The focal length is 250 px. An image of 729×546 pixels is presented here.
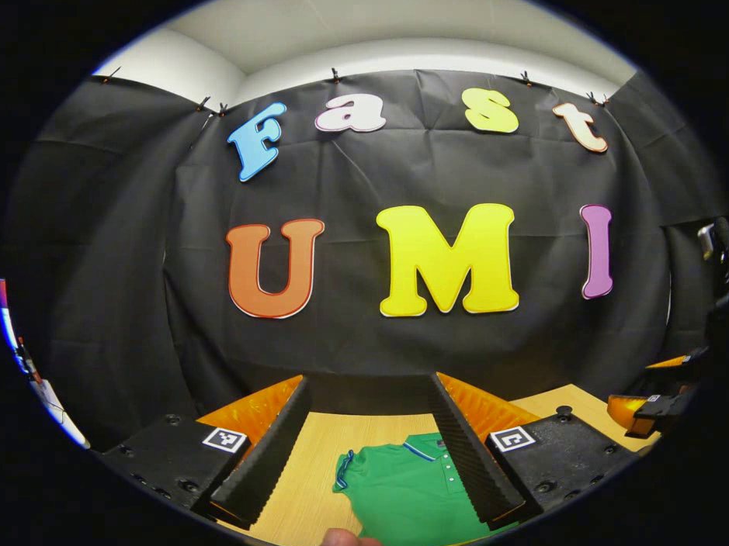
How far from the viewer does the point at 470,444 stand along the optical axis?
0.202ft

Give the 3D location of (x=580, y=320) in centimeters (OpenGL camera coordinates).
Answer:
(57.4, -14.3, -46.4)

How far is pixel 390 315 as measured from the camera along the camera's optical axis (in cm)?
56.5

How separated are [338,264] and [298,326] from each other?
0.665 feet

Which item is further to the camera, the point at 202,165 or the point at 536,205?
the point at 202,165

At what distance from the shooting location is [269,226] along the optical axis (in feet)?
1.991

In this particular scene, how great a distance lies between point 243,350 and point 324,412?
1.008 feet

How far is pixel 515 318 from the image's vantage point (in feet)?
1.717

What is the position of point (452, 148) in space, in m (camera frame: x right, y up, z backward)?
(0.223, 0.370, -0.541)

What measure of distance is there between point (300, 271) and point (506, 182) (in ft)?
1.911

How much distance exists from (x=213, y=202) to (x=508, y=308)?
889 millimetres

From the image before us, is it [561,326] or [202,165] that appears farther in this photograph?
[202,165]

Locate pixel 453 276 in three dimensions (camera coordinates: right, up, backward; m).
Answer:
(0.204, -0.009, -0.548)

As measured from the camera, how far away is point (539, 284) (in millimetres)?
496

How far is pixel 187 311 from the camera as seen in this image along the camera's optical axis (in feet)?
2.073

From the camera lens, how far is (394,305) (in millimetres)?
564

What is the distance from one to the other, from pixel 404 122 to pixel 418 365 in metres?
0.725

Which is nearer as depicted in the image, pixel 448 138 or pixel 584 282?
pixel 584 282

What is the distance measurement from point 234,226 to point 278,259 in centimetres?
18.6

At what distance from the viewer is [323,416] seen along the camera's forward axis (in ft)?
1.916

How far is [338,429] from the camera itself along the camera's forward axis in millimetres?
524
